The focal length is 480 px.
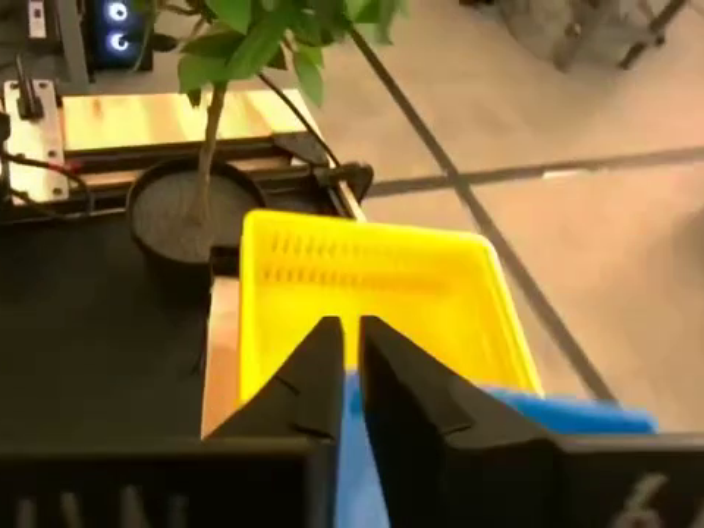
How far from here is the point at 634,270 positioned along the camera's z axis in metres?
2.111

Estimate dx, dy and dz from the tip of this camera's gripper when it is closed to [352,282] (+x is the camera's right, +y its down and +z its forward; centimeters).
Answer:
(-0.2, -0.5, 24.8)

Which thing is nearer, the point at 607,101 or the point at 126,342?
the point at 126,342

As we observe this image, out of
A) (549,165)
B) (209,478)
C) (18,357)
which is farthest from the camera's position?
(549,165)

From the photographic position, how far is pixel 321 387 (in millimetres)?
72

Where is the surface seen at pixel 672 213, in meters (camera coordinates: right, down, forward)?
(1.548, -0.245, 2.451)

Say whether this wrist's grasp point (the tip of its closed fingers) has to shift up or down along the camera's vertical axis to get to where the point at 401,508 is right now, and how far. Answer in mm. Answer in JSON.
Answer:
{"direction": "down", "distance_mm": 21}

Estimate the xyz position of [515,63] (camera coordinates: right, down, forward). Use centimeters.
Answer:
(97.8, -120.7, 297.8)

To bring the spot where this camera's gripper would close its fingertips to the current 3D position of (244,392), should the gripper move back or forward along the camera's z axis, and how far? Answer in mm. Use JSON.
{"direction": "forward", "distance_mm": 135}

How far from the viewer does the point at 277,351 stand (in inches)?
12.32

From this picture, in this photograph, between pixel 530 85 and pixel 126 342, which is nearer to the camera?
pixel 126 342

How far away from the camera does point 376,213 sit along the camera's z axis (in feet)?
6.113

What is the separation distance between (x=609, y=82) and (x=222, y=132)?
3242 mm

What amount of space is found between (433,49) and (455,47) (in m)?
0.173

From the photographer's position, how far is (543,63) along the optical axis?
3.089m

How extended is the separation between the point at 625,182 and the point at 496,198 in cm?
83.0

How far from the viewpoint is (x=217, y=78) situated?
0.308 metres

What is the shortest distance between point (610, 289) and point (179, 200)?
1962 mm

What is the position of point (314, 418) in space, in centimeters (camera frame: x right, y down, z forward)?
(-0.5, 2.0, 6.3)

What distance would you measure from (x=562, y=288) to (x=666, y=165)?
134.9 cm

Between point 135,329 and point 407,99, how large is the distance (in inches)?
87.01

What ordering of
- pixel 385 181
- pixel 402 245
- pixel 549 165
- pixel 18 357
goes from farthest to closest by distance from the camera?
pixel 549 165, pixel 385 181, pixel 18 357, pixel 402 245

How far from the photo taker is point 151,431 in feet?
1.309

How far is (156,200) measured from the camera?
442mm

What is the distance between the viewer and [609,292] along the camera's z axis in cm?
198.6

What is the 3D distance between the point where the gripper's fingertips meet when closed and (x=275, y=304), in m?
0.232
